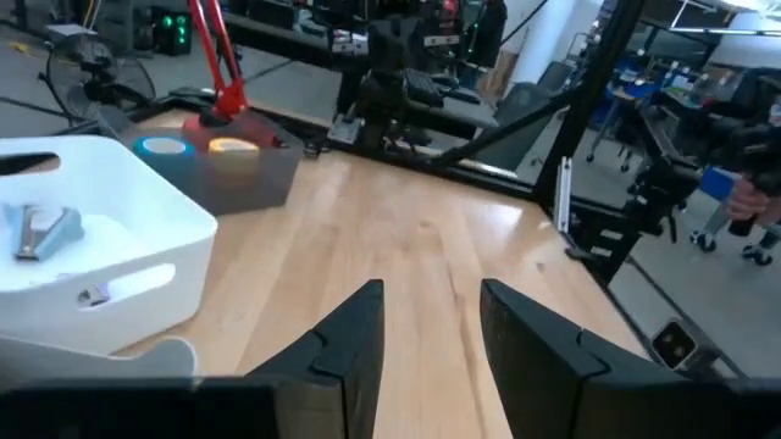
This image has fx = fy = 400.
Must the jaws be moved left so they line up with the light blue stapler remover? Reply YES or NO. YES
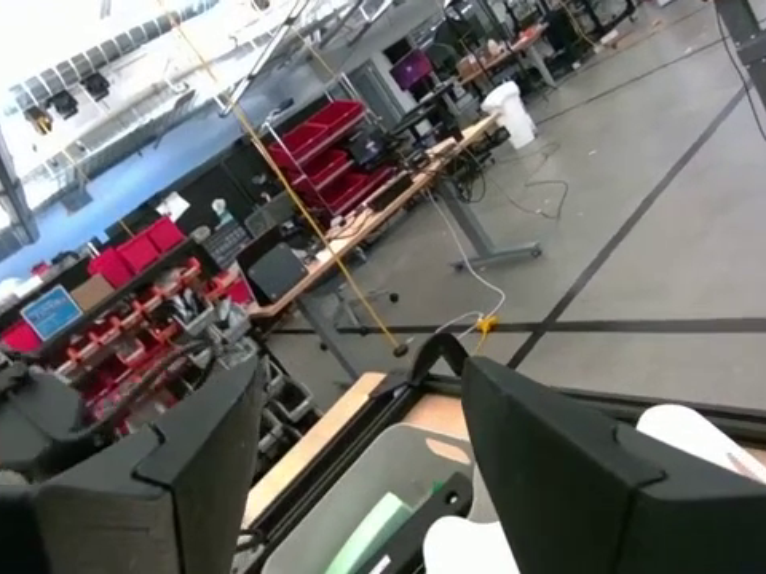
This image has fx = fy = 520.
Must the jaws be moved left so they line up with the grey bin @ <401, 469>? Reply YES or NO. NO
